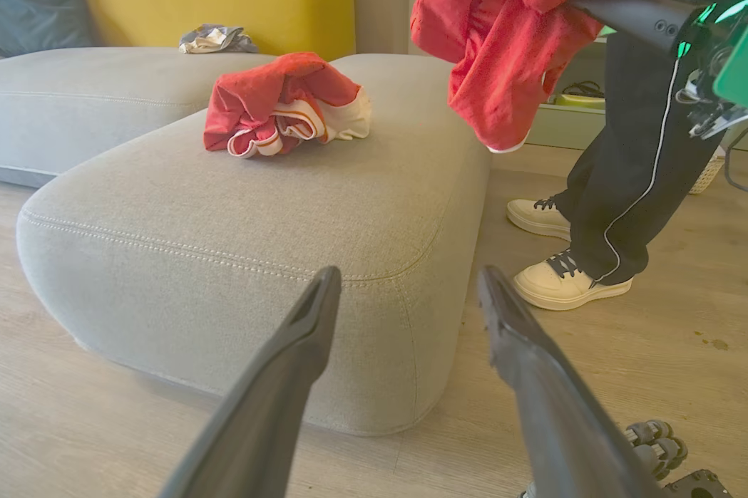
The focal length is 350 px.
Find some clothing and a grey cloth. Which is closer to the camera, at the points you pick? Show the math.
Clothing: at (283, 103), depth ≈ 38.8 cm
Grey cloth: at (213, 37), depth ≈ 99.7 cm
Comparison: 38.8 < 99.7
Closer: clothing
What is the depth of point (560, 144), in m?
1.465
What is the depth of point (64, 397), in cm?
53.7
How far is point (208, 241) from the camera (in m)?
0.340
